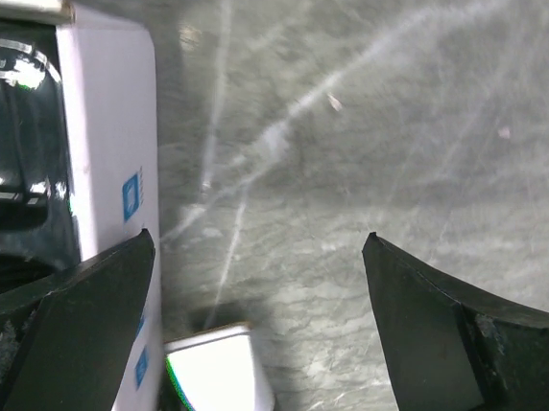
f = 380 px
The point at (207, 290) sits 20.1 cm from the camera.
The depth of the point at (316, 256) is 19.2 cm.
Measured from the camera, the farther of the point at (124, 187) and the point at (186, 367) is the point at (186, 367).
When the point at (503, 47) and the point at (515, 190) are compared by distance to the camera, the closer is the point at (503, 47).
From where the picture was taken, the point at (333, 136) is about 16.6 cm away.
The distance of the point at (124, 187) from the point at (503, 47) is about 15.9 cm.
